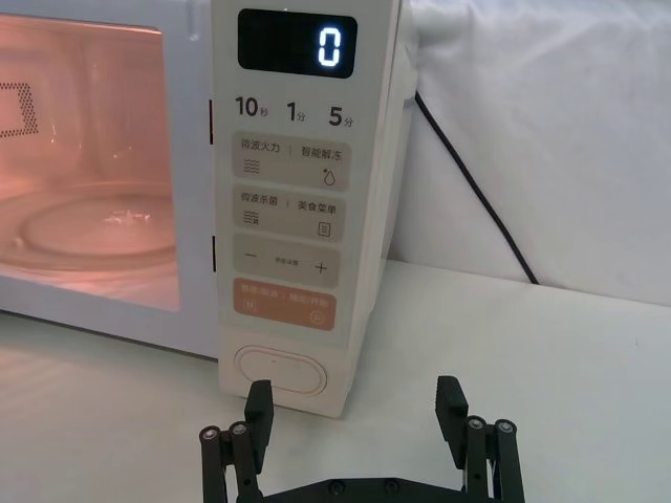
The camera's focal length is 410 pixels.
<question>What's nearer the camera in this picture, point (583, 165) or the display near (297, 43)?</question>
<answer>The display near (297, 43).</answer>
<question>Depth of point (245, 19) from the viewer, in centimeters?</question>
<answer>17.5 centimeters.</answer>
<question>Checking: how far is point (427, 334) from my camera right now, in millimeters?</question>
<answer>367 millimeters.</answer>
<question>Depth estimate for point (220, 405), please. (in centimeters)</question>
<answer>26.9 centimeters.</answer>
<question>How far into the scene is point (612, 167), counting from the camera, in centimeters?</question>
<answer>41.2 centimeters.</answer>
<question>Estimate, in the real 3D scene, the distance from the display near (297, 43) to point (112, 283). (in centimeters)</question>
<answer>23.1 centimeters.</answer>
